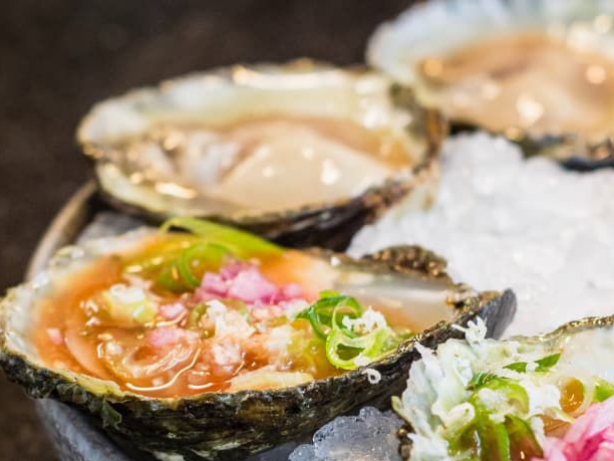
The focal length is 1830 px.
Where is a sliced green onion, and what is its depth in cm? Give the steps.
Position in the image: (224, 237)
Edges: (165, 221), (280, 252)
Span in pixels = √((280 - 165)² + (252 - 221)²) = 119 px
Physical span ≈ 2.4 cm
Distance from the camera = focal length × physical span / span in pixels = 1830 × 2.4 / 119 = 36.9 cm
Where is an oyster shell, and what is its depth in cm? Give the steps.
Position in the image: (241, 407)
Edges: (11, 379), (508, 321)
Span in pixels = √((508 - 11)² + (379 - 321)²) = 500 px
Physical span ≈ 8.9 cm
Distance from the camera = focal length × physical span / span in pixels = 1830 × 8.9 / 500 = 32.6 cm
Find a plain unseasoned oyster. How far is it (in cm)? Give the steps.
Position in the image: (265, 150)
Edges: (82, 147), (437, 147)
Span in pixels = 437 - 82 = 355 px
Physical span ≈ 8.3 cm
Distance from the camera = focal length × physical span / span in pixels = 1830 × 8.3 / 355 = 42.8 cm
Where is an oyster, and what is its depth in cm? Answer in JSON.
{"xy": [225, 335], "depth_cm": 33.9}
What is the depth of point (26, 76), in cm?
61.5
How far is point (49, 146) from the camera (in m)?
0.568
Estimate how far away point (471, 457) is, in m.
0.302
